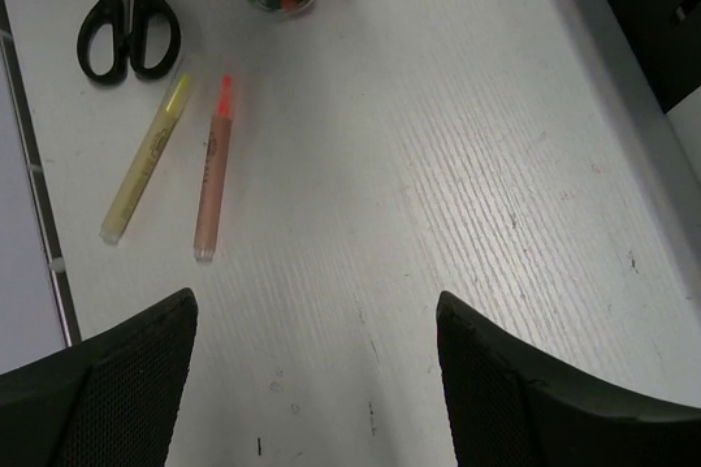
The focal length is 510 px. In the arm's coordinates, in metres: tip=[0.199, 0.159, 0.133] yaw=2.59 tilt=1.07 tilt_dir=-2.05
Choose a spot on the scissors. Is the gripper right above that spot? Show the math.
Scissors: at (125, 8)
Where the gripper would land: (351, 320)
Offset right in the picture ≈ -0.140 m
Offset up in the picture ≈ 0.190 m
Picture right, in the arm's axes = (cos(yaw), sin(yaw)) = (cos(2.59), sin(2.59)) = (-0.852, 0.524)
Picture up, in the arm's axes = (-sin(yaw), cos(yaw)) = (-0.524, -0.852)
Move = offset right * picture right + offset up * picture up = -0.140 * (-0.852, 0.524) + 0.190 * (-0.524, -0.852) = (0.020, -0.235) m
New position = tip + move = (0.199, 0.159) + (0.020, -0.235) = (0.219, -0.076) m
Length of the move = sqrt(0.020^2 + (-0.235)^2) = 0.236 m
Lined up (within 0.02 m)? 0.236 >= 0.02, so no
